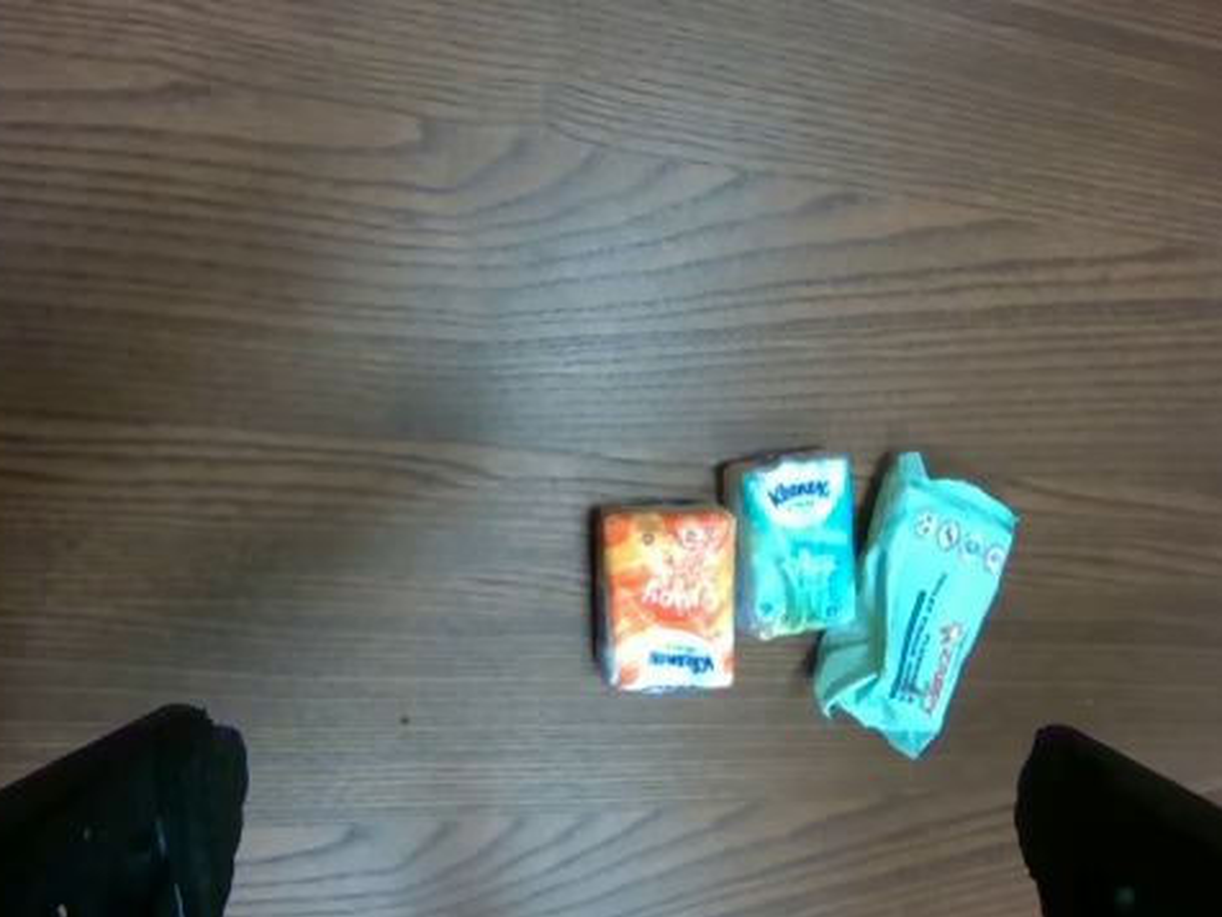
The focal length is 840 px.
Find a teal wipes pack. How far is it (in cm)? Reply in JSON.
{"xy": [920, 599], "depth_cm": 36.9}
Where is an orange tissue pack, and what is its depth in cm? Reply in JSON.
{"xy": [663, 597], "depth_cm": 33.1}
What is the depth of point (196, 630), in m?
0.316
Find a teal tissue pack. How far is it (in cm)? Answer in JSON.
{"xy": [791, 543], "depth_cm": 34.2}
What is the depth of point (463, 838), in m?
0.357
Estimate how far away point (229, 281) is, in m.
0.301
